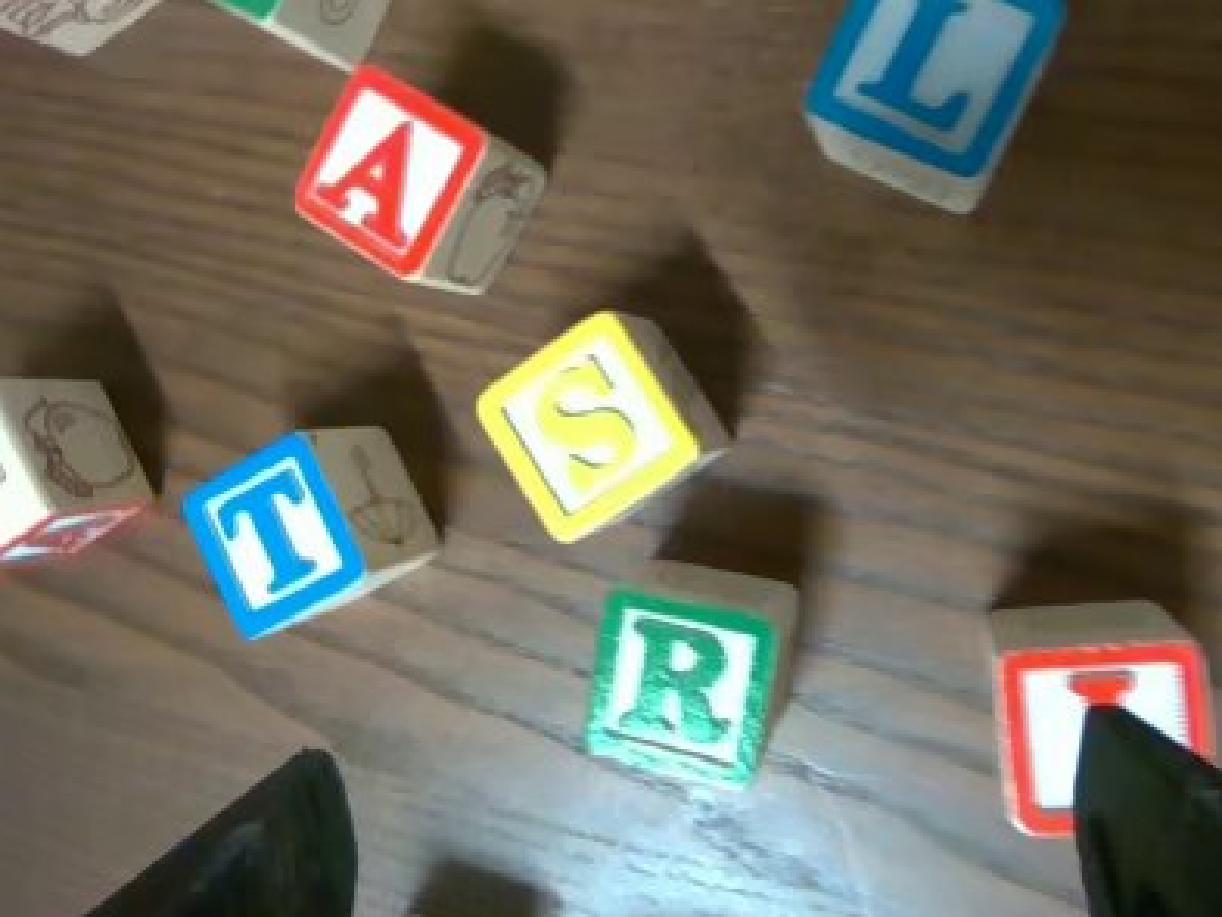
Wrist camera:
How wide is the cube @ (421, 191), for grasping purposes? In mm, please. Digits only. 38
